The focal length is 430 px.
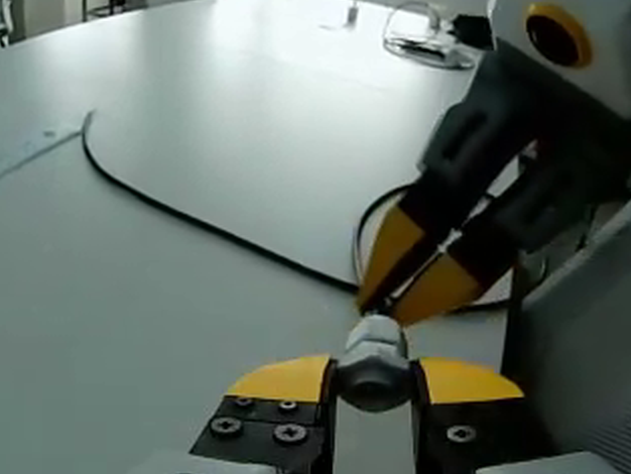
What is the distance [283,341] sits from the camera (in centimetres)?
32.3

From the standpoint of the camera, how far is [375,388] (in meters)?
0.118

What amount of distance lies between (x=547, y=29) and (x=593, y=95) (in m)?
0.033

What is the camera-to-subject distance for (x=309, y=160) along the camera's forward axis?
1.785 feet

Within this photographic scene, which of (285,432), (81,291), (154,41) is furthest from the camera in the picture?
(154,41)

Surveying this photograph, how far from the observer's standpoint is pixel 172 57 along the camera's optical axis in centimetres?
81.7

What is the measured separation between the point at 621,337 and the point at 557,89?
0.696 feet

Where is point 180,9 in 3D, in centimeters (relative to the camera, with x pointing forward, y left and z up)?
(123.8, 48.0, 73.9)

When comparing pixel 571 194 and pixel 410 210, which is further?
pixel 410 210

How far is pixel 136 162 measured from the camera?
492 millimetres

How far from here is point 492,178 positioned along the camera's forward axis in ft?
0.585

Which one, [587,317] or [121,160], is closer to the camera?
[587,317]

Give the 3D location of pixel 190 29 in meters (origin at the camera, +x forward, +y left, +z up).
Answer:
(1.018, 0.354, 0.541)

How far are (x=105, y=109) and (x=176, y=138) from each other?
6.39 inches

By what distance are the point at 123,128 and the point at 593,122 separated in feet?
1.891

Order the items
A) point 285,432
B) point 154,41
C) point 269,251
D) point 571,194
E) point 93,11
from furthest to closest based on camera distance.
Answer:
1. point 93,11
2. point 154,41
3. point 269,251
4. point 571,194
5. point 285,432

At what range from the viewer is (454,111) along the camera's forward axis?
0.592 feet

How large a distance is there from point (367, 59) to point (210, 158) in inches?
23.59

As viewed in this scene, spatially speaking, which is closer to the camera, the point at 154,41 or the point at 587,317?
the point at 587,317

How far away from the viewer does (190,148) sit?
0.533 m

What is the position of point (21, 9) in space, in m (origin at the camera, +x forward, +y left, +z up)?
(2.556, 2.559, 1.712)

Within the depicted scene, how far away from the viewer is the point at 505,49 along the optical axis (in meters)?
0.156

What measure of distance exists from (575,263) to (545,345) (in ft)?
0.245
